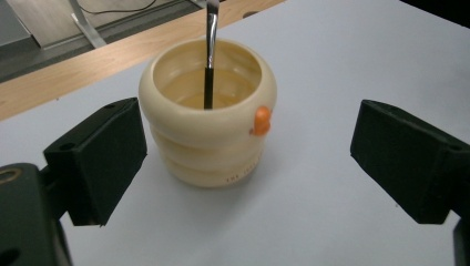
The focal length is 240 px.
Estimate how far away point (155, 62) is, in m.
0.18
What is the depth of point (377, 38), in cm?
38.5
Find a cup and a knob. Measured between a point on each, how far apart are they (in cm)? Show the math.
Cup: pixel (207, 137), depth: about 15.3 cm
Knob: pixel (262, 120), depth: about 15.8 cm
Gap across the image: about 3.7 cm
Depth gap = 15.8 - 15.3 = 0.5 cm
Distance = sqrt(gap across the image^2 + depth gap^2) = sqrt(3.7^2 + 0.5^2) = 3.7 cm
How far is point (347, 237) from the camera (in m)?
0.20
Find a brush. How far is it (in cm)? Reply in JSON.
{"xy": [208, 61], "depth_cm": 19.1}
